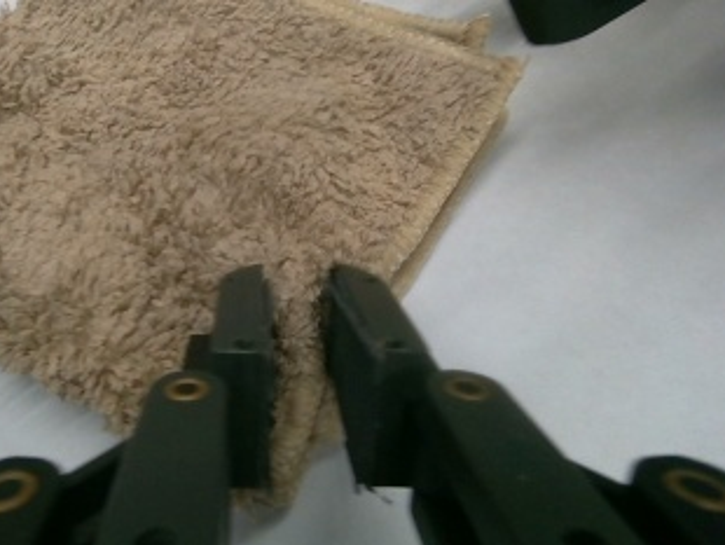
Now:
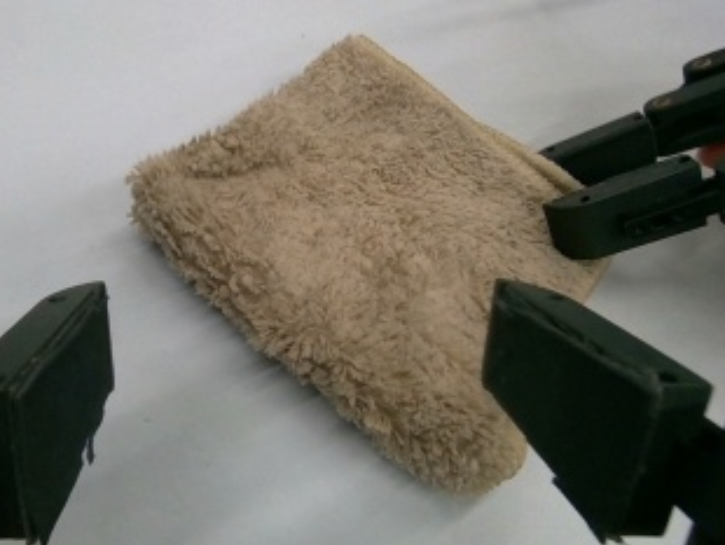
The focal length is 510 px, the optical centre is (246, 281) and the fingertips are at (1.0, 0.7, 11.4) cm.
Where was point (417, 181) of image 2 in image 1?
[214, 81]
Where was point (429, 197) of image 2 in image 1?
[228, 98]
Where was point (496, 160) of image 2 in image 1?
[321, 21]
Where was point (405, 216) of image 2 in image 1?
[184, 134]
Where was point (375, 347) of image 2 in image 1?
[143, 346]
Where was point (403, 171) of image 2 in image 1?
[191, 75]
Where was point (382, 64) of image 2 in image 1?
out of view
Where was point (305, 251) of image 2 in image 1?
[53, 228]
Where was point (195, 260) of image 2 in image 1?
out of view
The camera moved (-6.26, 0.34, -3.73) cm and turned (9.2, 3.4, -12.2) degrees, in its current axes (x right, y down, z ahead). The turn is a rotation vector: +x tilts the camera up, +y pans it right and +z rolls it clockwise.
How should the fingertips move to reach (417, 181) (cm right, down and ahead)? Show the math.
Match in image 1: (214, 81)
Lens distortion: small
With the camera's turn undone = (214, 81) rotated by (-9.2, -3.4, 12.2) degrees = (219, 164)
Shift in x = 219 - 417 = -198 px
Pixels from centre = 219 - 246 = -27 px
Depth = (focal length * move right - pixels from centre * move ahead) / shift = (510 * (-6.26) - (-27) * (-3.73)) / (-198) = (-3192.6 - 100.71) / (-198) = -3293.31 / (-198) = 16.6 cm
Right of the camera = (x - centre x) * depth / focal length = (417 - 246) * 16.6 / 510 = 5.6 cm
Down from the camera = (y - centre y) * depth / focal length = (181 - 281) * 16.6 / 510 = -3.3 cm
Offset = (right, down, depth) - fingertips = (5.6, -3.3, 16.6) - (1.0, 0.7, 11.4) = (4.6, -4.0, 5.2) cm
Would the fingertips close on that exact spot? no
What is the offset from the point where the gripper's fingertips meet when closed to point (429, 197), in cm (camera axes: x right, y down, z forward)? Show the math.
Match in image 1: (228, 98)
Lens distortion: small
With the camera's turn undone = (228, 98) rotated by (-9.2, -3.4, 12.2) degrees = (228, 183)
Shift in x = 228 - 429 = -201 px
Pixels from centre = 228 - 246 = -18 px
Depth = (focal length * move right - pixels from centre * move ahead) / shift = (510 * (-6.26) - (-18) * (-3.73)) / (-201) = (-3192.6 - 67.14) / (-201) = -3259.74 / (-201) = 16.2 cm
Right of the camera = (x - centre x) * depth / focal length = (429 - 246) * 16.2 / 510 = 5.8 cm
Down from the camera = (y - centre y) * depth / focal length = (197 - 281) * 16.2 / 510 = -2.7 cm
Offset = (right, down, depth) - fingertips = (5.8, -2.7, 16.2) - (1.0, 0.7, 11.4) = (4.8, -3.4, 4.8) cm
Would the fingertips close on that exact spot? no
